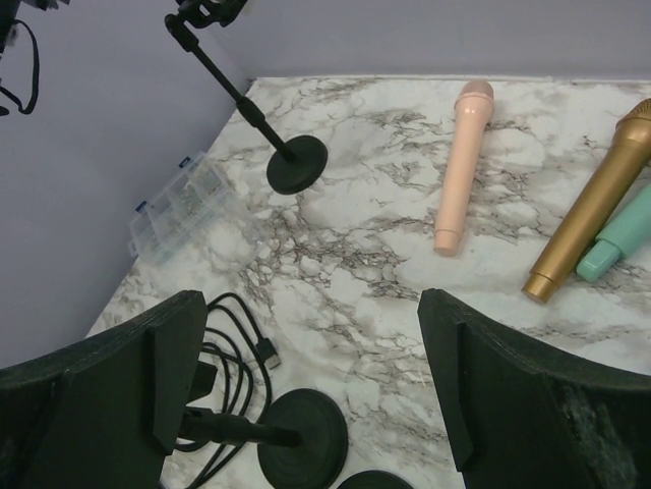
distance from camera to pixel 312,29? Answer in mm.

Roughly 661 mm

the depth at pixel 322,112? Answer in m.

Roughly 0.695 m

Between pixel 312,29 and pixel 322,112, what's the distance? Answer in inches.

Roughly 5.3 in

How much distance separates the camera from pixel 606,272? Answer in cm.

Roughly 37.7 cm

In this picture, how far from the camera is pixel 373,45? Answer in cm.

Roughly 62.6 cm

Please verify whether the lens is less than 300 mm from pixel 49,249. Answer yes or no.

No

